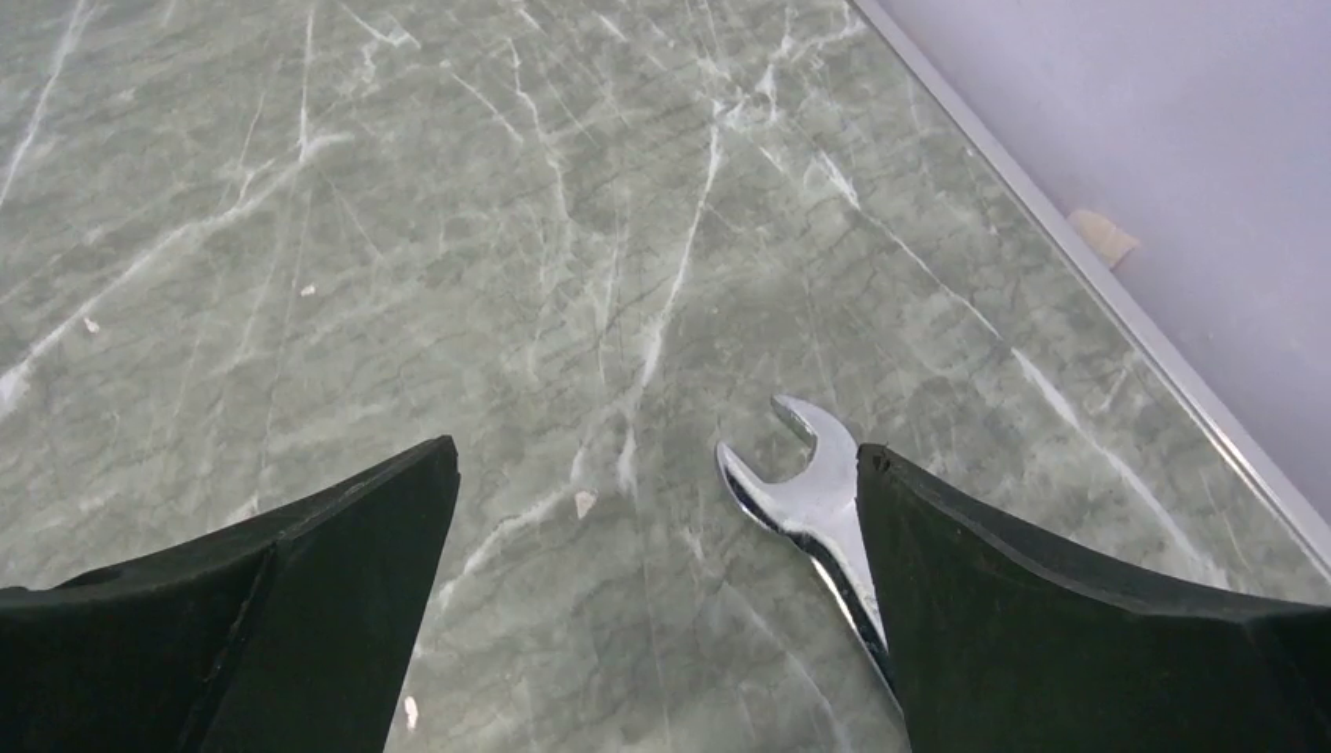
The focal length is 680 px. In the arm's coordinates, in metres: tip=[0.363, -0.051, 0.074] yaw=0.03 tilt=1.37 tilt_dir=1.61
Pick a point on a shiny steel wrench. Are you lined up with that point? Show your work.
Shiny steel wrench: pixel (810, 502)
Where the gripper would land if lowered straight down: (665, 539)
Gap right in the image: about 0.044 m
Gap up in the image: about 0.011 m
Image right, in the arm's axes = (cos(yaw), sin(yaw)) = (cos(0.03), sin(0.03)) = (1.000, 0.030)
Image up, in the arm's axes = (-sin(yaw), cos(yaw)) = (-0.030, 1.000)
Move = gap right * image right + gap up * image up = 0.044 * (1.000, 0.030) + 0.011 * (-0.030, 1.000) = (0.044, 0.012) m
Goal = tip + move = (0.363, -0.051) + (0.044, 0.012) = (0.407, -0.039) m
Length of the move = sqrt(0.044^2 + 0.012^2) = 0.046 m
Lined up (within 0.02 m)? 0.046 >= 0.02, so no
